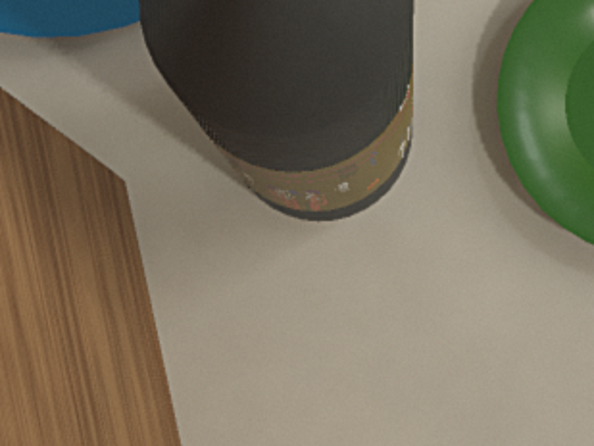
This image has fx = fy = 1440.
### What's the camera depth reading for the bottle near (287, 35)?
approx. 0.417 meters

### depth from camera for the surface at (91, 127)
approx. 0.698 meters

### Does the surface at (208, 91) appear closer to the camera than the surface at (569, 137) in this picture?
yes

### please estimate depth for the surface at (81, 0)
approx. 0.690 meters

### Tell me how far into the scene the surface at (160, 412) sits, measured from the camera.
approx. 0.642 meters

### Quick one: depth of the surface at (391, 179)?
approx. 0.659 meters

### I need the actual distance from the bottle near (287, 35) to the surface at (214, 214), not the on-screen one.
approx. 0.278 meters

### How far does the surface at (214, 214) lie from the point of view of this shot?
approx. 0.689 meters

